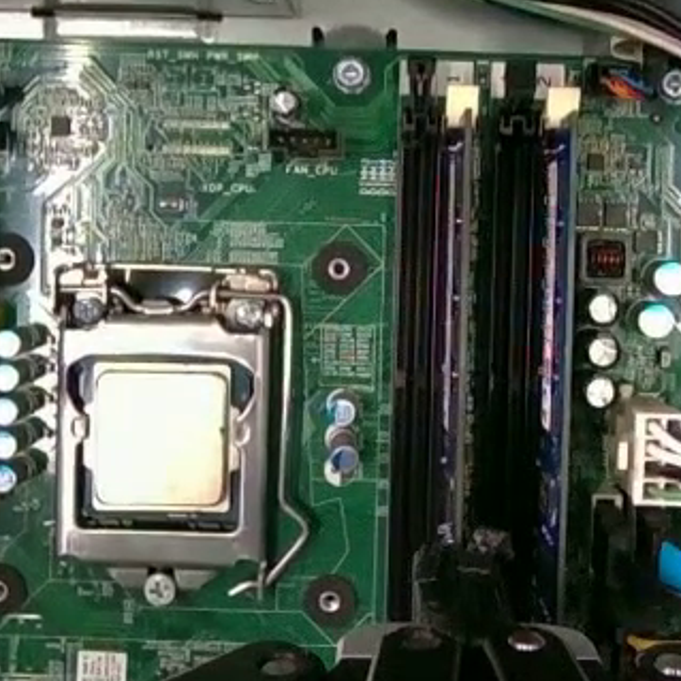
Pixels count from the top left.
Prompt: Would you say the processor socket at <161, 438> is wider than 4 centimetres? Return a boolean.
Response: False

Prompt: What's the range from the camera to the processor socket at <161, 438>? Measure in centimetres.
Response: About 18.4 centimetres.

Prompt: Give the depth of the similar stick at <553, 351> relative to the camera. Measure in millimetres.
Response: About 172 millimetres.

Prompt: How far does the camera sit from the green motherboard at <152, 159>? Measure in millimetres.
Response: About 190 millimetres.

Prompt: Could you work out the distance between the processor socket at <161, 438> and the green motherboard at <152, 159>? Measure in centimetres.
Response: About 6.2 centimetres.

